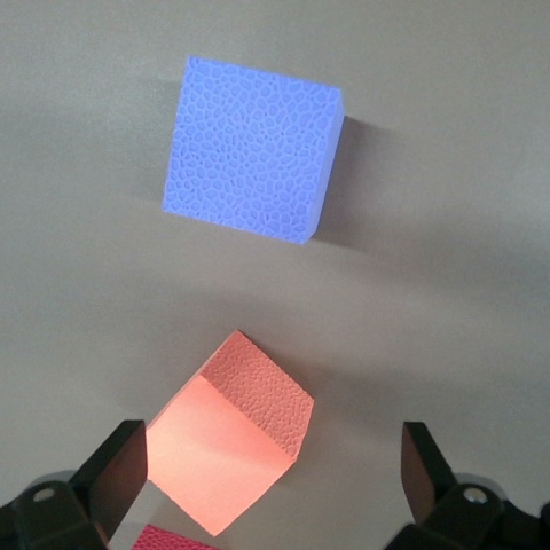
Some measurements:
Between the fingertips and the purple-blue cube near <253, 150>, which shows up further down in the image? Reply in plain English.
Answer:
The fingertips are further down in the image.
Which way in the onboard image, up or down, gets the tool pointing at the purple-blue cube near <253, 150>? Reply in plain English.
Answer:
Nudge it up.
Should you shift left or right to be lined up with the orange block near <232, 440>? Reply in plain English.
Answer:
Left, I think.
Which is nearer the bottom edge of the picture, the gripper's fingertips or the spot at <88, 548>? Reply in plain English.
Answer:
The spot at <88, 548> is closer to the bottom edge than the gripper's fingertips.
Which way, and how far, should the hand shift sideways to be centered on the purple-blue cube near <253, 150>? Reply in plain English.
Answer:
Just about 8 mm left.
